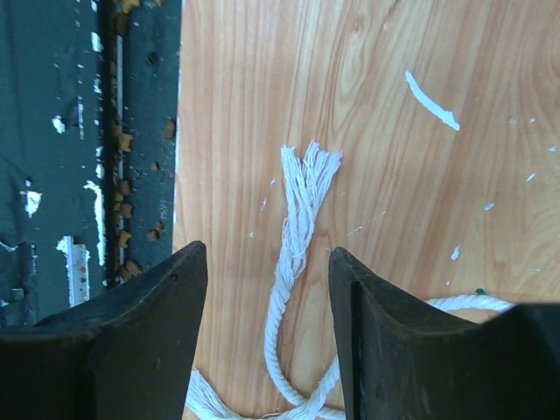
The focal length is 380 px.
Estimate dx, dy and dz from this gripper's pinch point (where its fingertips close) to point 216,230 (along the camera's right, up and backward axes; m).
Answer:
(-0.026, 0.007, -0.035)

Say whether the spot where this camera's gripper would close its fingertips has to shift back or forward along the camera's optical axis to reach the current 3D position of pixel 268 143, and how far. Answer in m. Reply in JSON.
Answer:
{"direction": "forward", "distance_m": 0.021}

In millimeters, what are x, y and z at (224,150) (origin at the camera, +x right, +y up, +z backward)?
(-26, 27, -173)

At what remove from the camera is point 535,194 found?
16.6 centimetres

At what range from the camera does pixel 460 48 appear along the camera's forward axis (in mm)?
152

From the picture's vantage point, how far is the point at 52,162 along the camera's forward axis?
183mm

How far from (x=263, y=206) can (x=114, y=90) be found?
9.5 cm

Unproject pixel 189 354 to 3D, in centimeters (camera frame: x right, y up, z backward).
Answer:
(-2.8, -4.5, -11.6)

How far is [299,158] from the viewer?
170mm

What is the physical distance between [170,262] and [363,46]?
115 millimetres

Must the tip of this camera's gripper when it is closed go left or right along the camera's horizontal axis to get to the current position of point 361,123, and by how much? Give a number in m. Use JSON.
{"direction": "right", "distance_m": 0.041}

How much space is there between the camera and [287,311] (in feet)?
0.637

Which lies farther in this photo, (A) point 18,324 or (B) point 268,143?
(A) point 18,324

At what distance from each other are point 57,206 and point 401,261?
0.570 ft

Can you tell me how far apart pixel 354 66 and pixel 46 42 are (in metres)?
0.137

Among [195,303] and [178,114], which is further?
[178,114]

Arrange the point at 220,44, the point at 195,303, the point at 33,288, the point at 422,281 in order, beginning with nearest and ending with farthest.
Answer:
the point at 195,303 < the point at 220,44 < the point at 422,281 < the point at 33,288

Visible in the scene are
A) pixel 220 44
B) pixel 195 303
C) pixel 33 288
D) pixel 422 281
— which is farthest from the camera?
pixel 33 288

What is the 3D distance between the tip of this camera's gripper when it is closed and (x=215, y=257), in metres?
0.049

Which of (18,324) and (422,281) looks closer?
(422,281)

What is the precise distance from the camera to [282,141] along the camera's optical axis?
6.67 inches

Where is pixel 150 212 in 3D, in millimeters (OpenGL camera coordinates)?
(-72, -1, -207)

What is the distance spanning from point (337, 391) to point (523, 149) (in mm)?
153

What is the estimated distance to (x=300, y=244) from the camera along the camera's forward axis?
0.178 metres

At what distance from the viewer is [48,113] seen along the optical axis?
0.176 m

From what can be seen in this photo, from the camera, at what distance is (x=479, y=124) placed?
0.160 metres

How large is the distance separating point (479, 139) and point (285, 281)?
0.358 ft
